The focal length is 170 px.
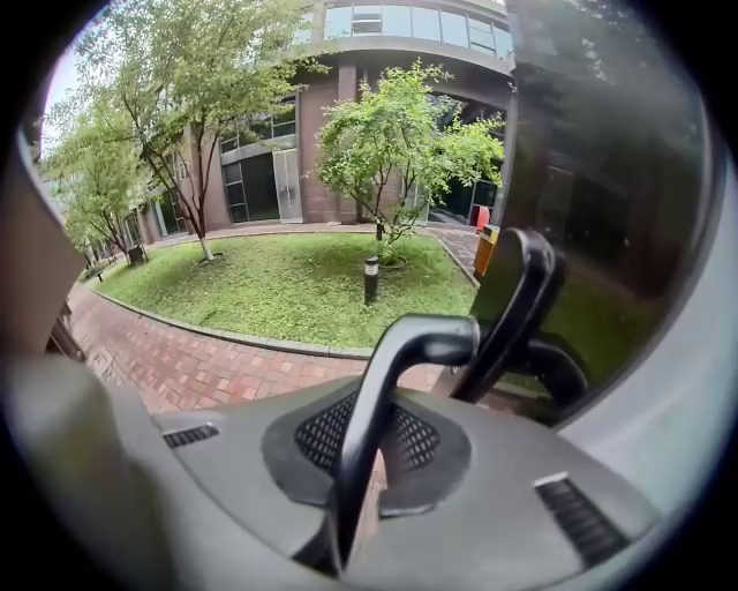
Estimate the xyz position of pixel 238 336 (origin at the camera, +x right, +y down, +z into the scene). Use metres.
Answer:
(-1.305, 0.441, 1.423)

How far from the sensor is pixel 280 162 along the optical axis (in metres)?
4.600

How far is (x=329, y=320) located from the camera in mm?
1686

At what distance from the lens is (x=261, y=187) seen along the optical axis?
5094mm

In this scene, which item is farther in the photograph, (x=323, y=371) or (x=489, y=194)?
(x=489, y=194)

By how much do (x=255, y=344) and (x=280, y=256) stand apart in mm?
2157

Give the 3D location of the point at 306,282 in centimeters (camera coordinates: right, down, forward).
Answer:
(-89.9, -13.1, 230.5)

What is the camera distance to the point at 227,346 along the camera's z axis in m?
1.345

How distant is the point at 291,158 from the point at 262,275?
468.5 cm

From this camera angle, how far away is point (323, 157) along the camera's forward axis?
2.005m

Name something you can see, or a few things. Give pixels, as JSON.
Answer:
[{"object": "black curved metal door handle", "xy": [397, 345]}]

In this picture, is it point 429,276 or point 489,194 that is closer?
point 429,276

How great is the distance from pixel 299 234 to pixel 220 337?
11.986 feet

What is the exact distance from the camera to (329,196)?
5.200m

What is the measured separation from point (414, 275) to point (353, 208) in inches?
150.33

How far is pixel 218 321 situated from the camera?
1579 millimetres

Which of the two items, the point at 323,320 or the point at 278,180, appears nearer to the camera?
the point at 323,320

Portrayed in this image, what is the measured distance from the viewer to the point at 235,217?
569.9 centimetres
